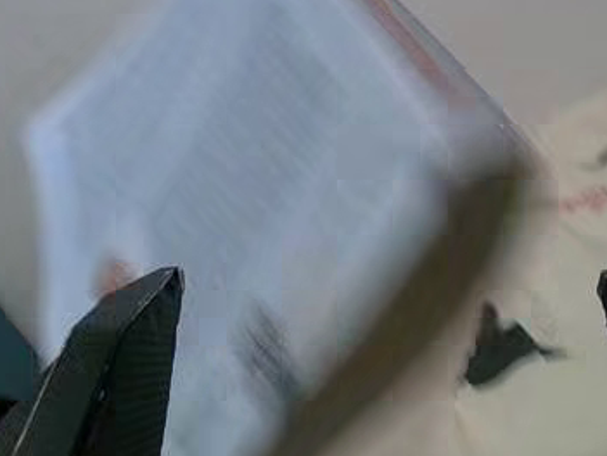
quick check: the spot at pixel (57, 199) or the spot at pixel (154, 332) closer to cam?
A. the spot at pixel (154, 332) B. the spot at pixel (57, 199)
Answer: A
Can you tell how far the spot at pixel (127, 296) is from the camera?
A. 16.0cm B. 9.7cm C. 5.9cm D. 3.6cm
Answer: B
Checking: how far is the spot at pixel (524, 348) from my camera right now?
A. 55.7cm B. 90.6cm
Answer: A
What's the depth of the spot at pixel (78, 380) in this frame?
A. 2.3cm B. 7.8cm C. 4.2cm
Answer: B
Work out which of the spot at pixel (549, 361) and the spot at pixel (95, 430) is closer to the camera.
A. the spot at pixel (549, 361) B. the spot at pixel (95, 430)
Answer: B
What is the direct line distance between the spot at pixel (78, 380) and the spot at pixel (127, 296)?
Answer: 2.0cm
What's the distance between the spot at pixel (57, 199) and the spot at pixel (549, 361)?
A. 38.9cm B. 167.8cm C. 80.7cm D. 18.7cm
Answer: A
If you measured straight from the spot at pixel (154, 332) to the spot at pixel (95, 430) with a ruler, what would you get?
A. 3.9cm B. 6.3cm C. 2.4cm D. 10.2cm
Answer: C
